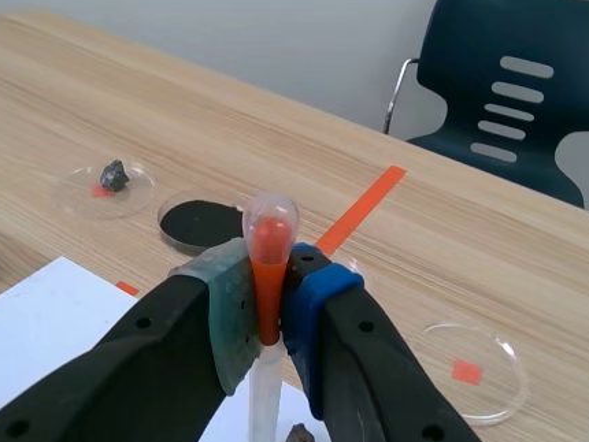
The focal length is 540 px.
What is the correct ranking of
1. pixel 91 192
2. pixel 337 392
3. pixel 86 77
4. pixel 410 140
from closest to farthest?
pixel 337 392
pixel 91 192
pixel 86 77
pixel 410 140

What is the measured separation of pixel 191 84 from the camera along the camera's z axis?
0.742 meters

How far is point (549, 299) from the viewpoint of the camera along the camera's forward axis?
469mm

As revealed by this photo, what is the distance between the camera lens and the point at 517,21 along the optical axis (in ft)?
3.533

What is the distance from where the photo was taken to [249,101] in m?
0.715

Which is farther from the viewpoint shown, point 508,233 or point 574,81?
point 574,81

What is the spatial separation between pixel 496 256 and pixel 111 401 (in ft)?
1.618

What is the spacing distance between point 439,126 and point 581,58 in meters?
0.383

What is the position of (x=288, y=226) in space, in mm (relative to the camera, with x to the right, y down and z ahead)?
(-1, 1, 95)

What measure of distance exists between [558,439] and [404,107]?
3.480 ft

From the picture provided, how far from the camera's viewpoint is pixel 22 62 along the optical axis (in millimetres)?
741

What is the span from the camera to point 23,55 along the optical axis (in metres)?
0.760

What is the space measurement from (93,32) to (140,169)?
0.395 metres

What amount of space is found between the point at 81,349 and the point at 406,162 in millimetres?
410

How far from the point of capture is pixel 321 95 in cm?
129.8

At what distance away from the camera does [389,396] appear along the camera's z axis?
0.222ft

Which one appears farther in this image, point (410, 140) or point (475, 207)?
point (410, 140)

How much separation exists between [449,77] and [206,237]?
2.797 feet

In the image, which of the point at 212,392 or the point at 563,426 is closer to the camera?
the point at 212,392

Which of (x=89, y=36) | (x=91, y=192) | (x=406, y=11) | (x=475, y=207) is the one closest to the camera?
(x=91, y=192)

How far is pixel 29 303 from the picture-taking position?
1.357 ft

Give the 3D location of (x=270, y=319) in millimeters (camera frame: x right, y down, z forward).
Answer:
(-5, 20, 111)

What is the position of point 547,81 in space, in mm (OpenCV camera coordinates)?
(527, -291, 1103)
